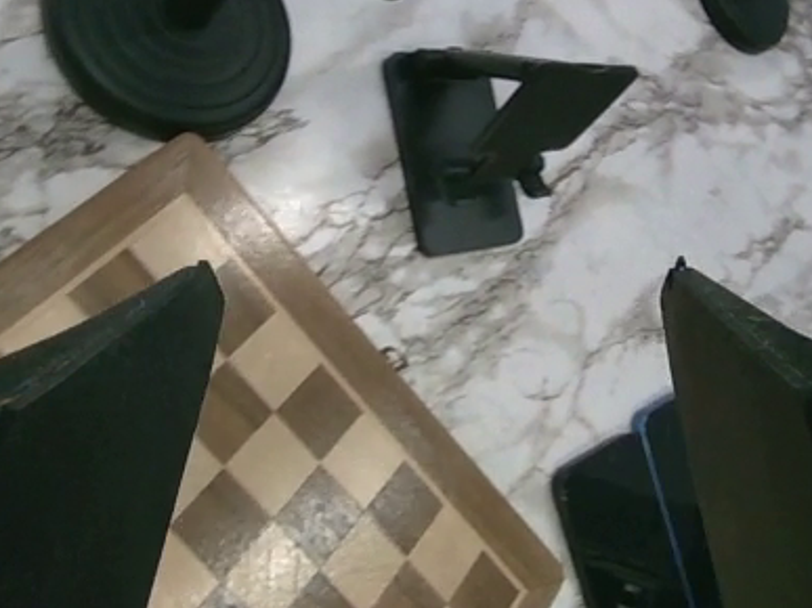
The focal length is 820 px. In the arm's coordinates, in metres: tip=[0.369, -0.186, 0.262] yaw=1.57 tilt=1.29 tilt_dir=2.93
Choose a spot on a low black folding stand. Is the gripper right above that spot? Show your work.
Low black folding stand: pixel (452, 181)
Spot straight below the gripper: (113, 393)
Gap right in the image ≈ 0.142 m
Gap up in the image ≈ 0.111 m
Image right, in the arm's axes = (cos(yaw), sin(yaw)) = (cos(1.57), sin(1.57)) = (0.001, 1.000)
Image up, in the arm's axes = (-sin(yaw), cos(yaw)) = (-1.000, 0.001)
Move = gap right × image right + gap up × image up = 0.142 × (0.001, 1.000) + 0.111 × (-1.000, 0.001) = (-0.111, 0.142) m
Target = tip + move = (0.369, -0.186) + (-0.111, 0.142) = (0.258, -0.044) m
Length of the move = √((-0.111)² + 0.142²) = 0.180 m
Lined up (within 0.02 m)? 0.180 ≥ 0.02, so no
